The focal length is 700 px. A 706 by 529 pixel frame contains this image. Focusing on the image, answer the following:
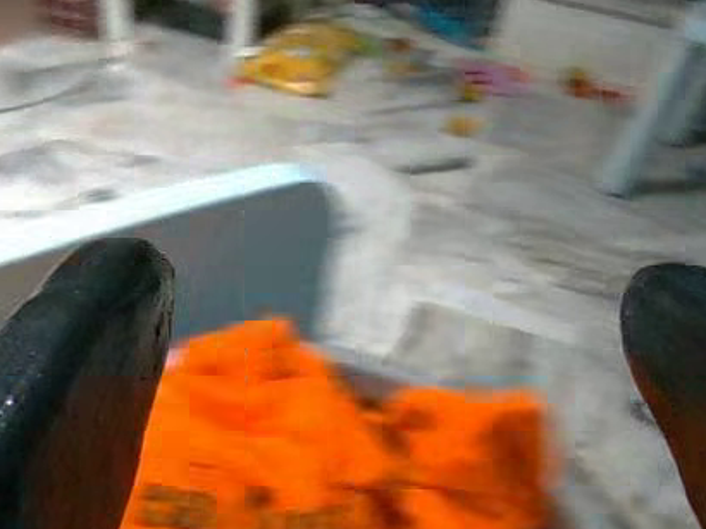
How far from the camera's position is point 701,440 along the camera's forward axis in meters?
0.083

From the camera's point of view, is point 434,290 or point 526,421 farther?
point 434,290

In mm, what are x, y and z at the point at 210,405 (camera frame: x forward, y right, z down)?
(316, -64, 64)

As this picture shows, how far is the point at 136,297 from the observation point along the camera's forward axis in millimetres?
83

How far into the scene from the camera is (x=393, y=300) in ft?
4.095

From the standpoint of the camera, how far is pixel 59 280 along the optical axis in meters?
0.080

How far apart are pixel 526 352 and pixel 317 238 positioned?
817mm

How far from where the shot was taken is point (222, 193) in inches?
16.13

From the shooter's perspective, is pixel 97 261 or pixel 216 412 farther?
pixel 216 412

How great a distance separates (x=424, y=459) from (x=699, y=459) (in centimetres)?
26.3

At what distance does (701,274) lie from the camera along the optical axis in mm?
88

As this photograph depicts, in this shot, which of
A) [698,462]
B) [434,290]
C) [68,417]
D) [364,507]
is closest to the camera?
[68,417]

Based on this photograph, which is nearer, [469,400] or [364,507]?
[364,507]

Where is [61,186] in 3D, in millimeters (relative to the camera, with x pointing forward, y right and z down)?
(1352, -569, -151)

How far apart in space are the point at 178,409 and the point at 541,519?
7.25 inches

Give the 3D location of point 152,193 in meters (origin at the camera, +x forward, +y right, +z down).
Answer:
(0.395, -0.114, -0.040)

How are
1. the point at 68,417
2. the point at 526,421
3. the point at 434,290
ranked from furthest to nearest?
the point at 434,290, the point at 526,421, the point at 68,417

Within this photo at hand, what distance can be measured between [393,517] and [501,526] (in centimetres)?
6.6

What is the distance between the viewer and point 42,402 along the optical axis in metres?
0.062

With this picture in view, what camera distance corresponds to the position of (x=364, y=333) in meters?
1.179

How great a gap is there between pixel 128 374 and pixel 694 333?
0.221 ft

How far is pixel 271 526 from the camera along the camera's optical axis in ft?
0.812

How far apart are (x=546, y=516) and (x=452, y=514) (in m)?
0.057
